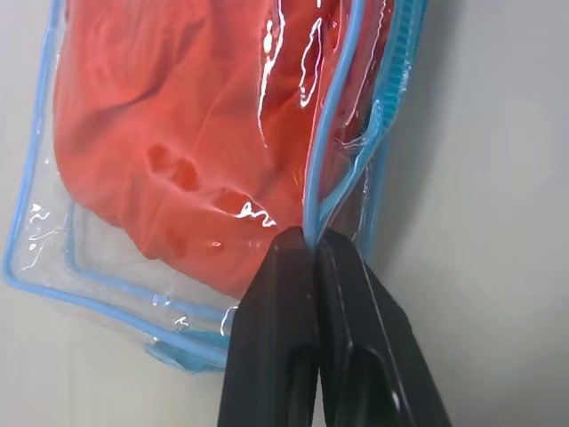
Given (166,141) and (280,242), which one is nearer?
(280,242)

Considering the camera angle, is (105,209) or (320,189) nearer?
(320,189)

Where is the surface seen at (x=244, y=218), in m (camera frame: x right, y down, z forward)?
(-0.012, 0.001, 0.105)

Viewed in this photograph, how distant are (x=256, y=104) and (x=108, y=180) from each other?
7.5cm

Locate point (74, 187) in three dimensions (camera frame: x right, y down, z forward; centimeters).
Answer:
(-9.5, -1.2, 15.7)

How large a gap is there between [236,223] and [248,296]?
0.042 meters

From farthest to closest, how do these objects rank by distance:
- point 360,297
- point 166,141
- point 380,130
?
point 166,141, point 380,130, point 360,297

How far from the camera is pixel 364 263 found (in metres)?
0.074

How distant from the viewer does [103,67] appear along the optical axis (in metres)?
0.147

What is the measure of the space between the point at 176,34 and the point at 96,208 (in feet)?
0.259

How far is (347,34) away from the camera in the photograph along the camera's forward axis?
87 mm

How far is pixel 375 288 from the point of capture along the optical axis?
2.69 inches

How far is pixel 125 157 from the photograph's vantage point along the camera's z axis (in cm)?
13.7

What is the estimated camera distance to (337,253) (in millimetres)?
75

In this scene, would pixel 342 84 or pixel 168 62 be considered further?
pixel 168 62

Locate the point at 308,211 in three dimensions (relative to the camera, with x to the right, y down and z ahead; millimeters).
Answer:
(6, -1, 84)

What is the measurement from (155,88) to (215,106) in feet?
0.115

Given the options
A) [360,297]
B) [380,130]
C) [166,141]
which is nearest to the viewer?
[360,297]

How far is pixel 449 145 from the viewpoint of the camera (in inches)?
4.60

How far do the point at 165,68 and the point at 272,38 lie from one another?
5.3 cm

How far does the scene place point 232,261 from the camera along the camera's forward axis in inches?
4.34

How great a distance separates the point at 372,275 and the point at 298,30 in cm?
7.1

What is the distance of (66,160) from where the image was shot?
0.160 m
